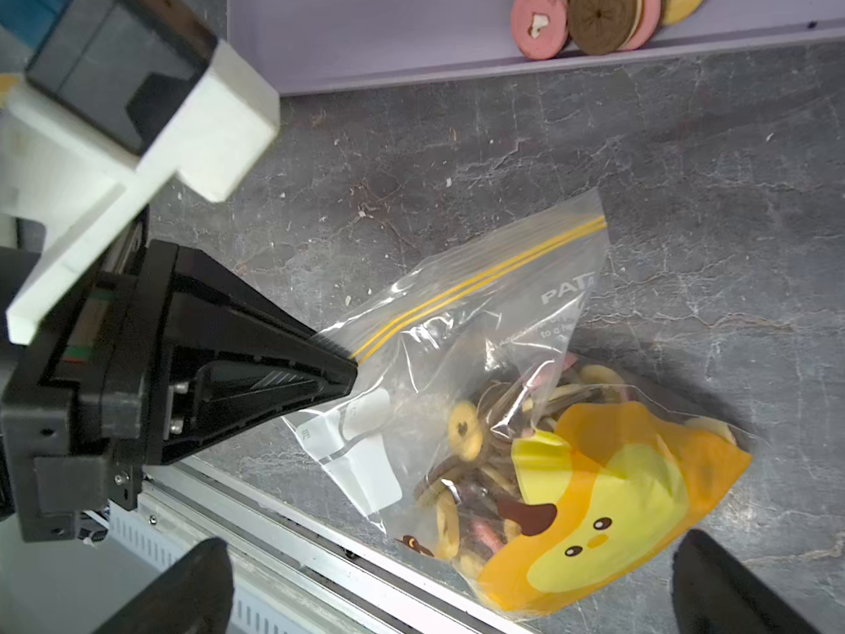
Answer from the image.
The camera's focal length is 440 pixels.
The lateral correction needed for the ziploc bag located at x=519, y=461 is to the right.
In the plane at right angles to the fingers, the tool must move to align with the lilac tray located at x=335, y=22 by 7.3 centimeters to the left and 12.0 centimeters up.
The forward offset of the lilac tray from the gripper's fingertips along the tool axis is 26.7 centimeters.
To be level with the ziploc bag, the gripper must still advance 6.1 centimeters.
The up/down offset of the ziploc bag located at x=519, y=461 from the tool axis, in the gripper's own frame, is 2.7 centimeters down.
